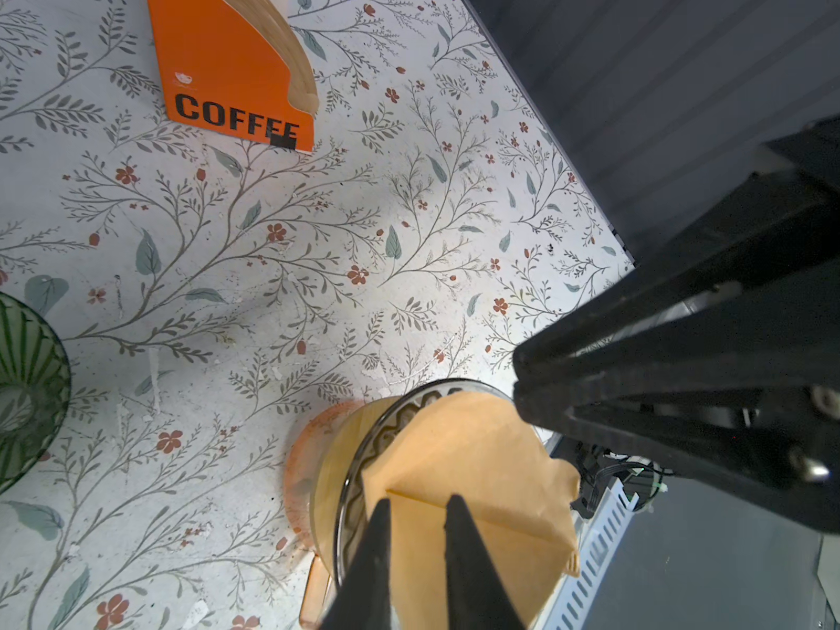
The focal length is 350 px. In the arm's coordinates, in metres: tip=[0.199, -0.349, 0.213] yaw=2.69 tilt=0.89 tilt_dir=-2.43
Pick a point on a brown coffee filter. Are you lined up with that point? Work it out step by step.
Brown coffee filter: pixel (476, 458)
Where the gripper would land if lowered straight down: (329, 485)
Offset right in the picture ≈ 0.044 m
Offset up in the picture ≈ 0.013 m
Picture right, in the arm's axes = (cos(yaw), sin(yaw)) = (cos(2.69), sin(2.69)) = (-0.900, 0.436)
Picture up, in the arm's axes = (-sin(yaw), cos(yaw)) = (-0.436, -0.900)
Move = offset right · picture right + offset up · picture up = 0.044 · (-0.900, 0.436) + 0.013 · (-0.436, -0.900) = (-0.045, 0.007) m
Goal = tip + move = (0.199, -0.349) + (-0.045, 0.007) = (0.154, -0.342) m
Distance to move = √((-0.045)² + 0.007²) = 0.046 m
Lined up (within 0.02 m)? 0.046 ≥ 0.02, so no
